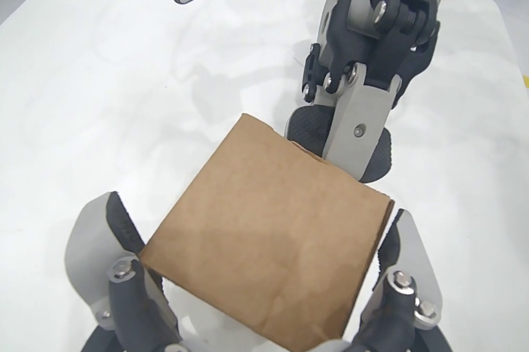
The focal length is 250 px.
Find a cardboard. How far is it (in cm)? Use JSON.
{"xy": [273, 235], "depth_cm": 9.7}
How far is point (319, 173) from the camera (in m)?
0.111
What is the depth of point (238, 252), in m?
0.092
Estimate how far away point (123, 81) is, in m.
0.208
